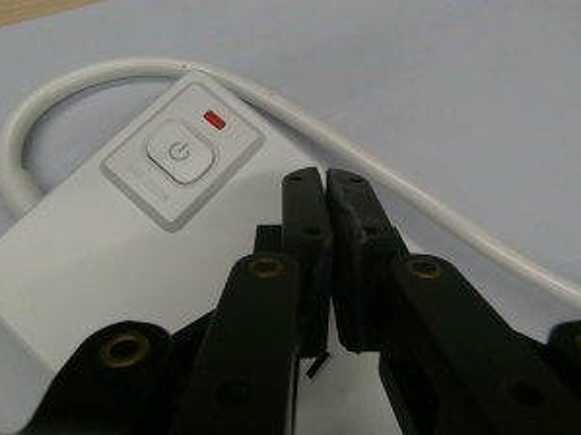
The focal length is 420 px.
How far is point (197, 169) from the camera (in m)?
0.115
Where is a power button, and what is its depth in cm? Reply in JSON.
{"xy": [179, 152], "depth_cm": 11.6}
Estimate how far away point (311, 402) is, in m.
0.102
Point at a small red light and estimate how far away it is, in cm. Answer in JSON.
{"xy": [212, 117], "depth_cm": 12.1}
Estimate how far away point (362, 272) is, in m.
0.079
